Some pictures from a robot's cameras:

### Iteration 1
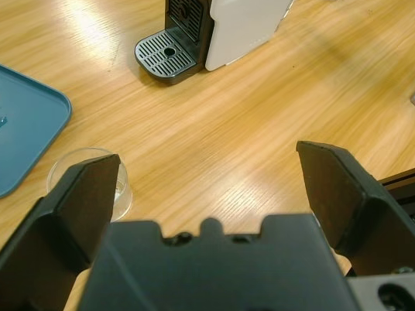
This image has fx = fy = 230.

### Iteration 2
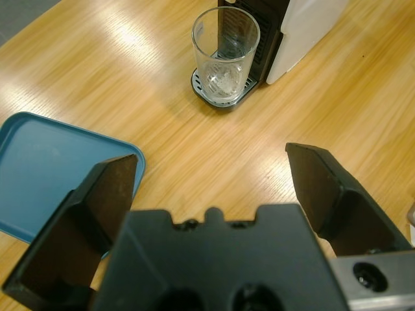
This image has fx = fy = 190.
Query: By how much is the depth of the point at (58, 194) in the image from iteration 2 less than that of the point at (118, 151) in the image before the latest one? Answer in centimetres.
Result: 5.6 cm
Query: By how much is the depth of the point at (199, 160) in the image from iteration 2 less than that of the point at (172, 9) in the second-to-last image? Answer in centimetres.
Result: 7.1 cm
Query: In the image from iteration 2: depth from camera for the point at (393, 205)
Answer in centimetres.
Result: 26.9 cm
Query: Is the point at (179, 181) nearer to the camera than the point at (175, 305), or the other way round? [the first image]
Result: the point at (175, 305)
